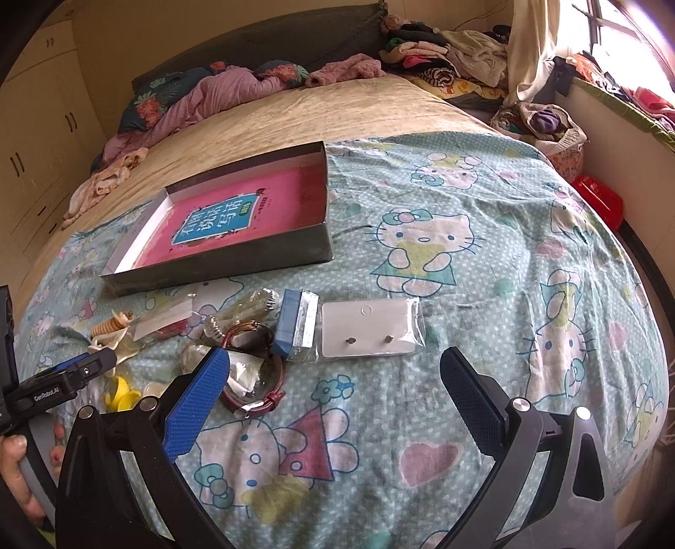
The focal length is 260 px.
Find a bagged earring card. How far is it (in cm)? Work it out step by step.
Pixel: (362, 327)
Edges: (321, 330), (423, 324)
Size in pixels = √((423 - 321)² + (330 - 324)²) = 102 px
Actual size ≈ 7.3 cm
Depth = focal length · actual size / size in pixels = 260 · 7.3 / 102 = 18.6 cm
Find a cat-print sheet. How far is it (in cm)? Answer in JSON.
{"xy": [366, 456], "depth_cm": 12.3}
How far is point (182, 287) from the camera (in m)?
0.243
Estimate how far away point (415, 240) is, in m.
0.228
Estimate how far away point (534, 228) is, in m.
0.223
